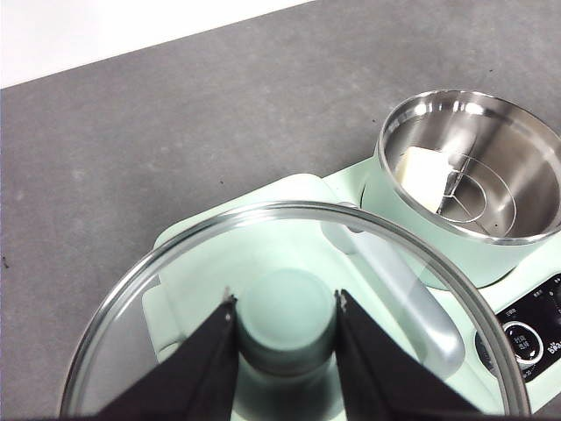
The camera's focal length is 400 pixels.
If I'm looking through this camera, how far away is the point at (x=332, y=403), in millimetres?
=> 115 millimetres
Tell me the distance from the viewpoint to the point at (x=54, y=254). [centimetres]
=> 40.5 centimetres
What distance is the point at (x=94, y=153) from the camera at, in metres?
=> 0.482 metres
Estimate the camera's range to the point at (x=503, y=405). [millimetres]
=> 142 millimetres
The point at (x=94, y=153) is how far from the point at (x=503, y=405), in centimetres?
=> 48.0 centimetres
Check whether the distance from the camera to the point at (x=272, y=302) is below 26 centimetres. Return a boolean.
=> True
